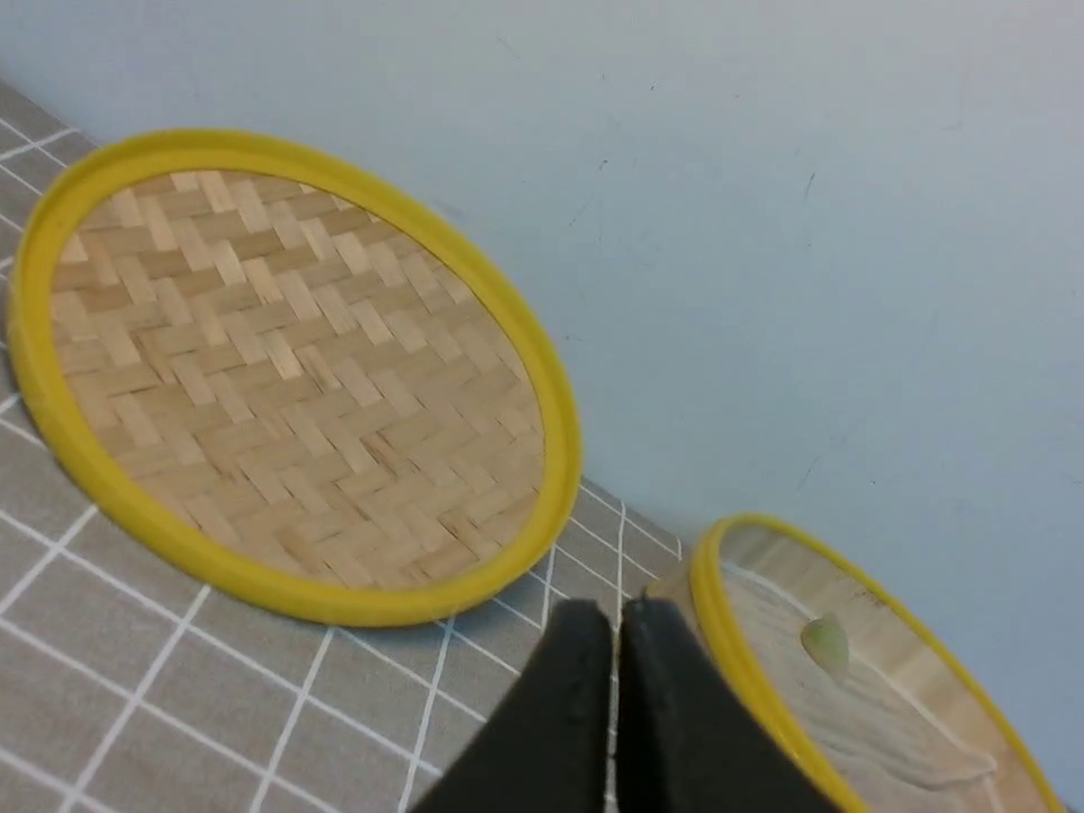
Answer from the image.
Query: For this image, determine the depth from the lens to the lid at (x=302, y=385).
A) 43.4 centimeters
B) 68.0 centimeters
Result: A
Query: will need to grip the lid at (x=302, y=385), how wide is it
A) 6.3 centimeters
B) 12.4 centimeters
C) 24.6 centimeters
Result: C
